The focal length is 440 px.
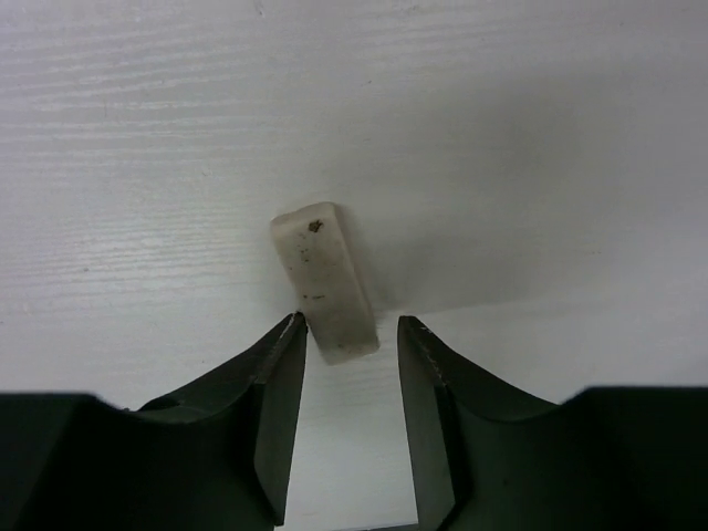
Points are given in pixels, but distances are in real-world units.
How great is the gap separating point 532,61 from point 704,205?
0.08 metres

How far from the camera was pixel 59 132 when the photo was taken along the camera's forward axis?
0.12 metres

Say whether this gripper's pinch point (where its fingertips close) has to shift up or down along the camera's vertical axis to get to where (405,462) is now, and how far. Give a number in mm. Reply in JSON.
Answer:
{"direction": "down", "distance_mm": 67}

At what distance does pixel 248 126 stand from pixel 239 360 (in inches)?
2.50

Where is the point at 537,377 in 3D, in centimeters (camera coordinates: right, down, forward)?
(7.5, 4.6, 17.4)

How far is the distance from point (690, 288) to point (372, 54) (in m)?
0.14

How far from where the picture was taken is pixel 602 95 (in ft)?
0.41

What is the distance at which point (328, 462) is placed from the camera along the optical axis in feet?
0.61

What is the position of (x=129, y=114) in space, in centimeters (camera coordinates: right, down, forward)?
(-5.9, -4.0, 11.7)

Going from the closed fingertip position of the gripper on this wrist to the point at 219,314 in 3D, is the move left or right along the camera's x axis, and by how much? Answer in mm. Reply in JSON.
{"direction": "left", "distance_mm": 44}

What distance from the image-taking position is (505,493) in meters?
0.06

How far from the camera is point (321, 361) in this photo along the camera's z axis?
0.528ft

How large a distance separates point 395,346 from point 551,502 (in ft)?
0.37

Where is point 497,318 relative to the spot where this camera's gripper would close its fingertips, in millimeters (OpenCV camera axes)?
(54, -1, 10)

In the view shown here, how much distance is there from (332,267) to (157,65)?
71 millimetres

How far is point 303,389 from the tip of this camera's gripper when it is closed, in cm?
3.7

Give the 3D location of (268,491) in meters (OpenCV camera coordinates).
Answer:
(-0.020, 0.057, 0.108)

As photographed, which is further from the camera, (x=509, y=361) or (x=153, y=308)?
(x=509, y=361)

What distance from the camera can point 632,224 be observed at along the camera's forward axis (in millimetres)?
145

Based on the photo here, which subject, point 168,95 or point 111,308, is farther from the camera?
point 111,308

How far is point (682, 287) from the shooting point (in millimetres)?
159

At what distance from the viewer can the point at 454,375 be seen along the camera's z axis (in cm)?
9.1

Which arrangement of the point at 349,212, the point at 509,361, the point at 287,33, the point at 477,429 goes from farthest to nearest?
the point at 509,361, the point at 349,212, the point at 287,33, the point at 477,429

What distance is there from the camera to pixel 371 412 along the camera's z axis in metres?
0.17

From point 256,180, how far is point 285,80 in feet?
0.10

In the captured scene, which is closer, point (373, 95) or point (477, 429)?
point (477, 429)

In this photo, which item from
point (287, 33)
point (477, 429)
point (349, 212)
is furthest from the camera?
point (349, 212)
